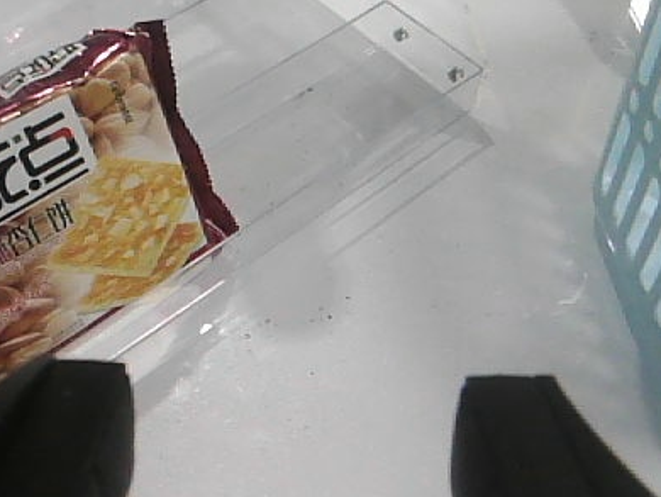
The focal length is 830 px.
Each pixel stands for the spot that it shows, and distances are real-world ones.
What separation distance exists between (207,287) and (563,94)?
244 millimetres

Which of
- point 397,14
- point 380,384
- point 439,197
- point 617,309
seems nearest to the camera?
point 380,384

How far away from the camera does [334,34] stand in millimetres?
521

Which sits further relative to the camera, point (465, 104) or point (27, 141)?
point (465, 104)

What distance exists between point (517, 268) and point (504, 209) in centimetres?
3.8

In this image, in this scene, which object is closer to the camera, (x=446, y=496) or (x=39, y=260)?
(x=39, y=260)

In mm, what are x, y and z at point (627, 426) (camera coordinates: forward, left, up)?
(379, -133, -79)

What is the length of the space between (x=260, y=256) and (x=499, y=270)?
0.121 metres

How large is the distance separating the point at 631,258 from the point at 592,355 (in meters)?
0.049

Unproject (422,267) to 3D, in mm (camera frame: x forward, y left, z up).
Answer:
(423, -47, -9)

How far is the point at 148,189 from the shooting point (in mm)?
353

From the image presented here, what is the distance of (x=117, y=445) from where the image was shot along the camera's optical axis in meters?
0.106

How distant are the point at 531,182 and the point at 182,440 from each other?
231 millimetres

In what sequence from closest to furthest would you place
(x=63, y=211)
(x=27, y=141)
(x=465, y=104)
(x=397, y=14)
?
(x=27, y=141) < (x=63, y=211) < (x=465, y=104) < (x=397, y=14)

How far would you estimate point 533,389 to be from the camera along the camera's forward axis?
0.108 meters

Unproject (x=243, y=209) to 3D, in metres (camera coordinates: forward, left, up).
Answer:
(0.437, 0.046, 0.021)

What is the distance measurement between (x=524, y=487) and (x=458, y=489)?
23 mm

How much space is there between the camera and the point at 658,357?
383mm

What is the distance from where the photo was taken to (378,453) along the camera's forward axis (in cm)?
36.5

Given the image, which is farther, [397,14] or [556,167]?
[397,14]

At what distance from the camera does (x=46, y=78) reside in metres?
0.314

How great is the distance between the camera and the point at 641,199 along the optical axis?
371 mm

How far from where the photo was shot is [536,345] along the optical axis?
1.314 ft
